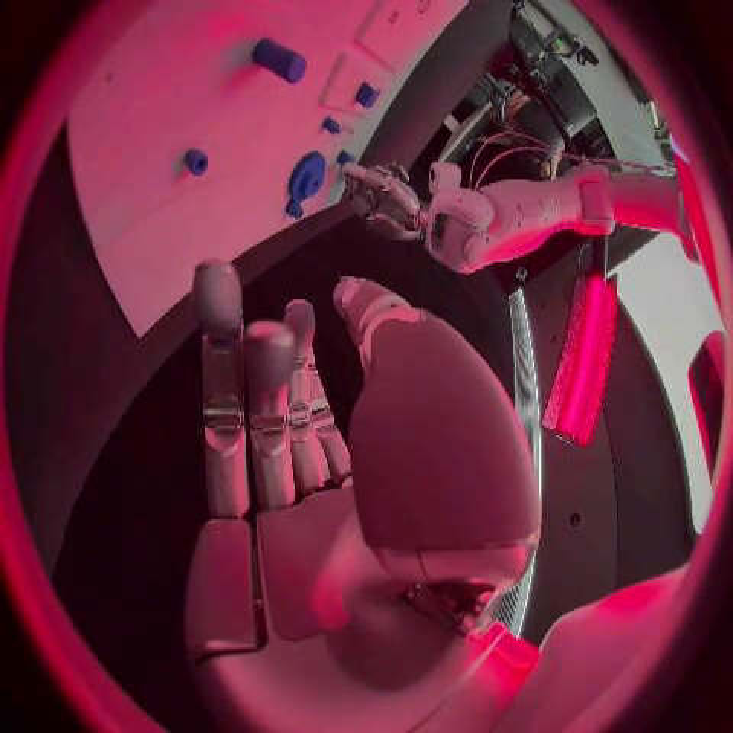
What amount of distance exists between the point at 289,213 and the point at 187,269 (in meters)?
0.153

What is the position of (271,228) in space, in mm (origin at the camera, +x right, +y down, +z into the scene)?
(-127, -158, 252)

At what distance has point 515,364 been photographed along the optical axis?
1.607 m

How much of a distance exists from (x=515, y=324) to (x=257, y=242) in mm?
2426

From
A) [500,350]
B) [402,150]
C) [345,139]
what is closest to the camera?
[345,139]

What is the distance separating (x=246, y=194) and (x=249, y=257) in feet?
0.375

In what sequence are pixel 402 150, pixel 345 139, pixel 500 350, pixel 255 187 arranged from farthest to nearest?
pixel 500 350
pixel 402 150
pixel 345 139
pixel 255 187

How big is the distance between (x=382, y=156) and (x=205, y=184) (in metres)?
0.403

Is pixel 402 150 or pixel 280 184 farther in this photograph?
pixel 402 150

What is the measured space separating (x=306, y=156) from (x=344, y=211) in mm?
287

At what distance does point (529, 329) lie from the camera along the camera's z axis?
1.664m

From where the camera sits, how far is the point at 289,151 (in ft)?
0.562

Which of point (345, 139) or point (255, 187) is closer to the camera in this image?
point (255, 187)

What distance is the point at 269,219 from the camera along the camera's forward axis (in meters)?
0.235

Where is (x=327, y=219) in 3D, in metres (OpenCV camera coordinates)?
(-0.074, -0.268, 0.418)

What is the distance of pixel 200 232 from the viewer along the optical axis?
14.6 centimetres

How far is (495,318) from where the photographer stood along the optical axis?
1.677 meters

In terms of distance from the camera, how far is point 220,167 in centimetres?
11.5

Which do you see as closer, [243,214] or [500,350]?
[243,214]

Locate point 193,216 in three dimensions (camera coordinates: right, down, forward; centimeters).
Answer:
(-14.4, -10.4, 12.4)

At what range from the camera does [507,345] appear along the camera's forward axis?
1.647m

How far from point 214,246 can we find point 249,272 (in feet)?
0.410

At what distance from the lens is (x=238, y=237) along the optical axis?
0.206m
